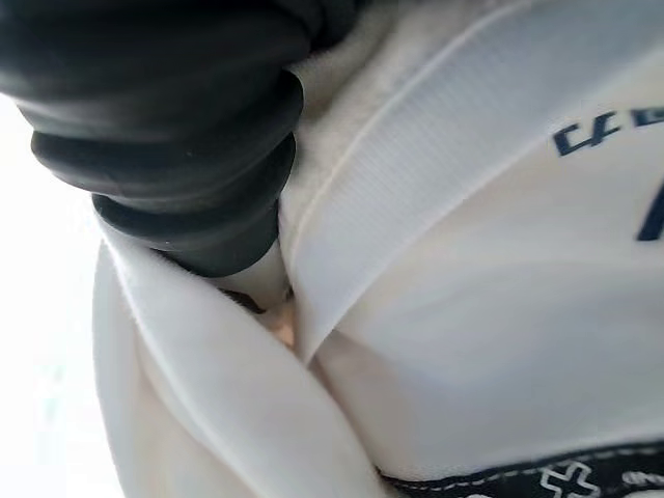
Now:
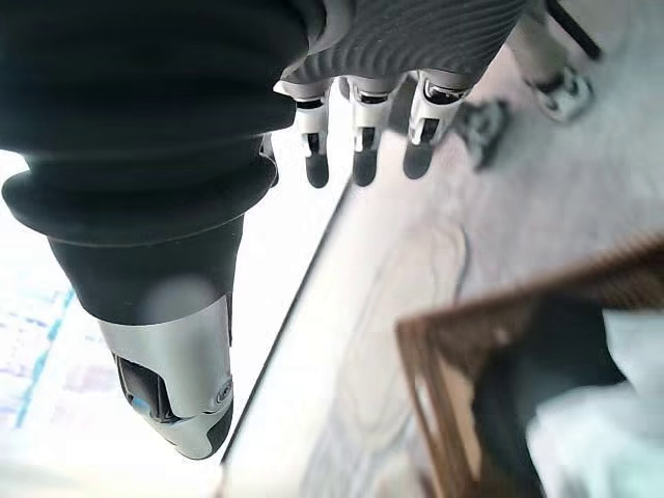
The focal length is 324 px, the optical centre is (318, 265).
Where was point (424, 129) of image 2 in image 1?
moved
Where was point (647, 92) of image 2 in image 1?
out of view
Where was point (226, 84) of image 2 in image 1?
on the gripper
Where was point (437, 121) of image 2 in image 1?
moved
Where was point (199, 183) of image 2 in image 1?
on the gripper
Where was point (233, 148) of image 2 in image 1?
on the gripper
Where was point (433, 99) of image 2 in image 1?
moved
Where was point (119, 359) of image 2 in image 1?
moved
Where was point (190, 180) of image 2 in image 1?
on the gripper
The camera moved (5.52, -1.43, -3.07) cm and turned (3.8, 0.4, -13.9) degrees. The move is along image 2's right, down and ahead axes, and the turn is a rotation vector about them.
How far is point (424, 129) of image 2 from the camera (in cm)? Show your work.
Match in image 1: it moved, so can't triangulate
Depth by eye ≈ 15.1 cm
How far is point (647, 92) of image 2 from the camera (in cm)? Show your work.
Match in image 1: out of view, so can't triangulate
Depth by eye ≈ 67.0 cm
